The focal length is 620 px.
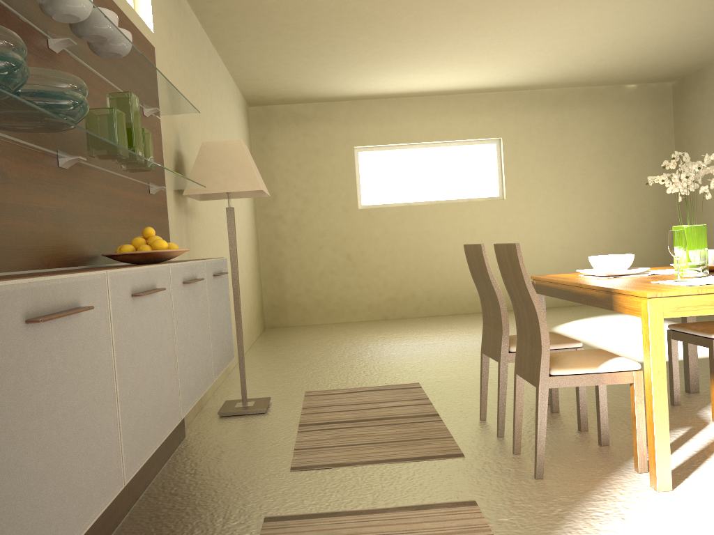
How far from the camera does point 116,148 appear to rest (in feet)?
6.68

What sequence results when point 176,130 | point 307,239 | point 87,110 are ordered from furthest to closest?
point 307,239
point 176,130
point 87,110

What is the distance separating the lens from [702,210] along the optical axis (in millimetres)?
8008

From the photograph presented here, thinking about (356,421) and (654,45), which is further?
(654,45)

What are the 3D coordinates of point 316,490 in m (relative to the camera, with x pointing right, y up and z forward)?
(-0.17, -0.97, 2.70)

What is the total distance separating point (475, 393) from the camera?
418 cm

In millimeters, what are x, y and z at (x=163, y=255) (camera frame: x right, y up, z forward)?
(-745, 47, 2382)

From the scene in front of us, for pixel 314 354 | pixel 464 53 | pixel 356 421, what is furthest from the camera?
pixel 464 53

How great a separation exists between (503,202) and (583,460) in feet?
19.6

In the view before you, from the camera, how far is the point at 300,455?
316cm

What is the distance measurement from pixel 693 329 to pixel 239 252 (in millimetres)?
4413

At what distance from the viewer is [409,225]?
27.6ft

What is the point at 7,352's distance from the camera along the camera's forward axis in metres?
1.08

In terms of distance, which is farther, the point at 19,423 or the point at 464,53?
the point at 464,53

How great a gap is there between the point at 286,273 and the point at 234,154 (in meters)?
4.50

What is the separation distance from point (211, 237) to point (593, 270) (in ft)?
9.71

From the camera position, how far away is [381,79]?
733 cm

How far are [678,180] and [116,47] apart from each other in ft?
8.38

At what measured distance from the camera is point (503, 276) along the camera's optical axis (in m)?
2.92

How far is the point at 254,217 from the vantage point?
8.07m

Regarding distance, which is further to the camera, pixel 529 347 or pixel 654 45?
pixel 654 45

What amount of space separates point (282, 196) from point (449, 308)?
274 centimetres

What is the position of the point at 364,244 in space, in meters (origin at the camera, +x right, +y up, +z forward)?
(0.10, 0.31, 8.40)
